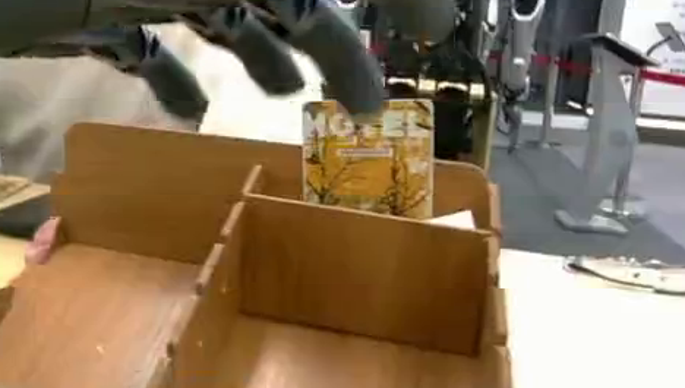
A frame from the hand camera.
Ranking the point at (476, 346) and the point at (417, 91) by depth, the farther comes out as the point at (417, 91).
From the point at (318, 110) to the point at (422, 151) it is 2 inches.
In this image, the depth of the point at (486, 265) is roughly 10 inches.
